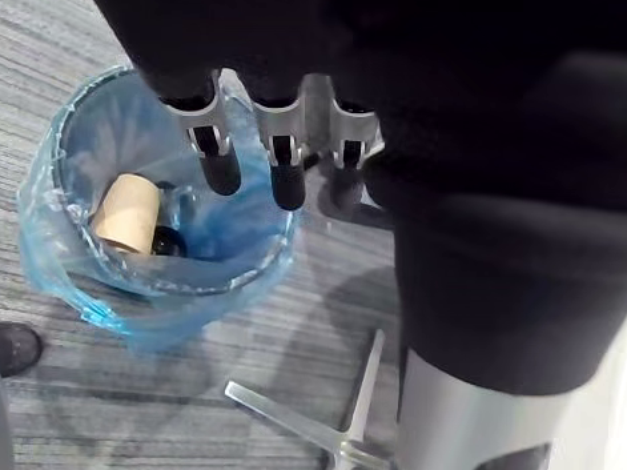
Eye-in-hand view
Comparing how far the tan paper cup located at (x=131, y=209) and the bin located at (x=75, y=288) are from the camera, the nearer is the bin.
